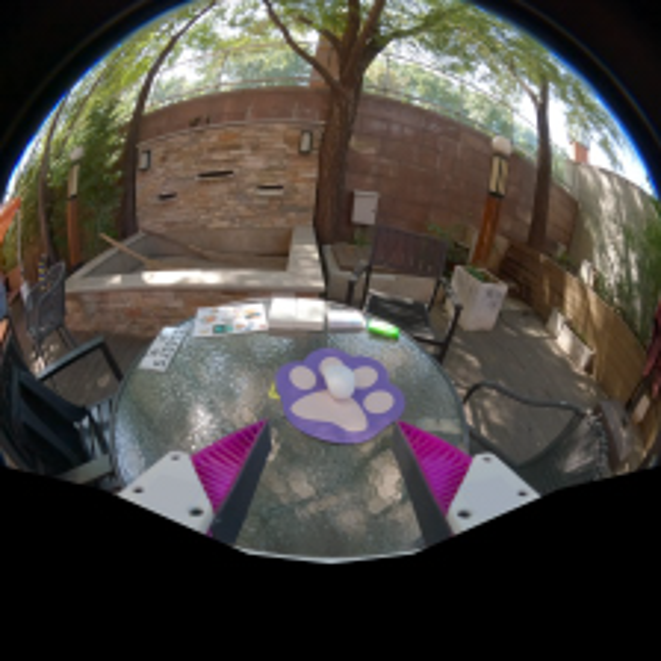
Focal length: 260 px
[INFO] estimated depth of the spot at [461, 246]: 3.4 metres
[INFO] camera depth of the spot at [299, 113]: 2.3 metres
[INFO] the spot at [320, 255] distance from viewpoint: 3.0 metres
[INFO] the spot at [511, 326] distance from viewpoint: 2.5 metres
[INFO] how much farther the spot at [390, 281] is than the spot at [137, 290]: 1.1 metres
